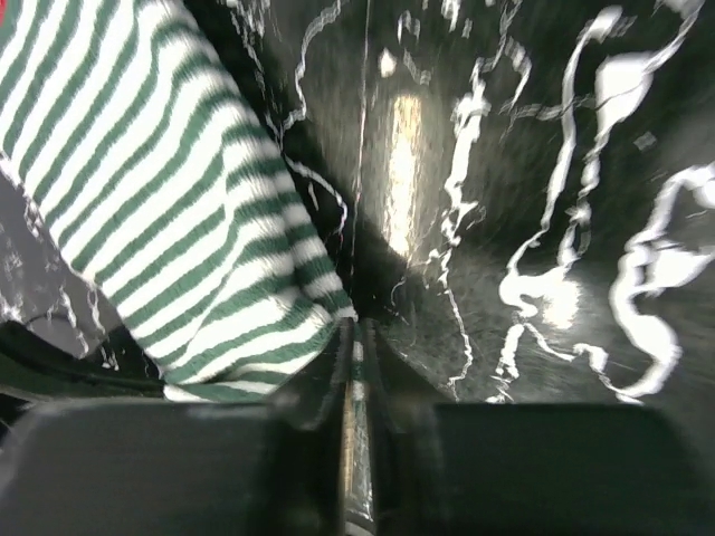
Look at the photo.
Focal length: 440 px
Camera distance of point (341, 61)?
17.1 centimeters

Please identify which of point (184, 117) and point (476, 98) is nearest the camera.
point (476, 98)

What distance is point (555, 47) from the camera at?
13.9 centimeters

